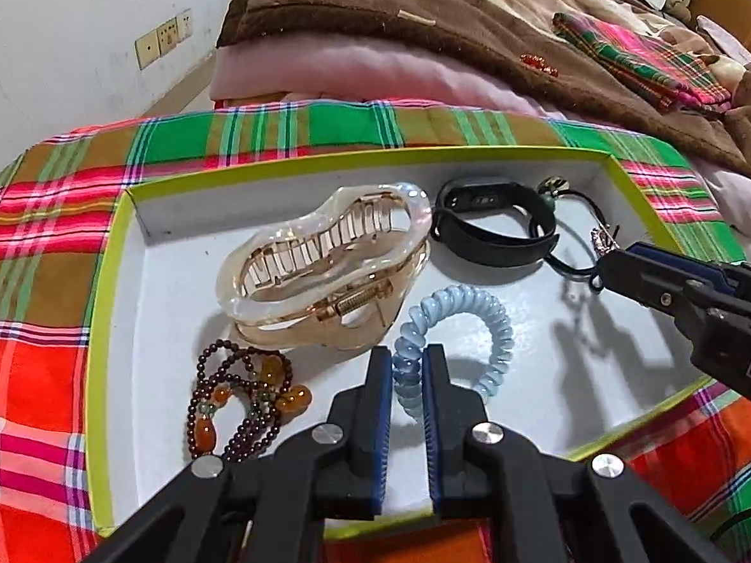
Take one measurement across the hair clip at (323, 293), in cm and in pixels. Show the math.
True size ≈ 5.5 cm
Edge pixels: (323, 203), (323, 345)
Size in the image = 345 − 203 = 142 px
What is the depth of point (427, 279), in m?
0.18
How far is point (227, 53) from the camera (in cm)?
36.4
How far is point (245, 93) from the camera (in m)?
0.39
